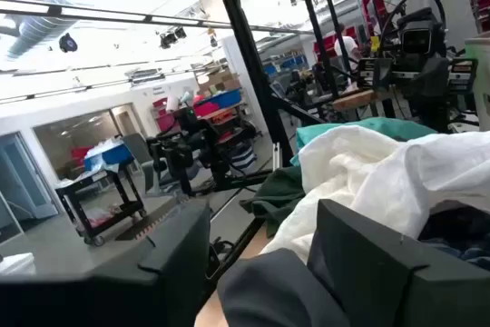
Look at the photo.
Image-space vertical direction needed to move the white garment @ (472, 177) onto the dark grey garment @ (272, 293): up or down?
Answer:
down
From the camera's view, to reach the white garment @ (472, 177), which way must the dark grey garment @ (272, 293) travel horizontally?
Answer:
right
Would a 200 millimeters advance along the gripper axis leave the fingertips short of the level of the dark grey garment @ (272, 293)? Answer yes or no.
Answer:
No.
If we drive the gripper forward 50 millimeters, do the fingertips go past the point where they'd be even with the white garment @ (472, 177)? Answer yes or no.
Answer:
No.
